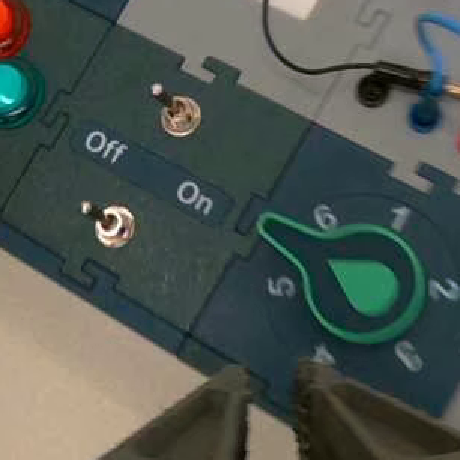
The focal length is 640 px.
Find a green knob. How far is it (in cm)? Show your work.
Location: (367, 289)
Opposite edges: (304, 292), (395, 233)
Apparent size = √((395 − 304)² + (292 − 233)²) = 108 px
Real size ≈ 3.8 cm
Depth = focal length × real size ÷ apparent size = 640 × 3.8 ÷ 108 = 22.5 cm
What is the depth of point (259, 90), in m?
0.266
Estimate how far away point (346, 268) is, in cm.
22.9
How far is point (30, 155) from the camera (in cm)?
27.9
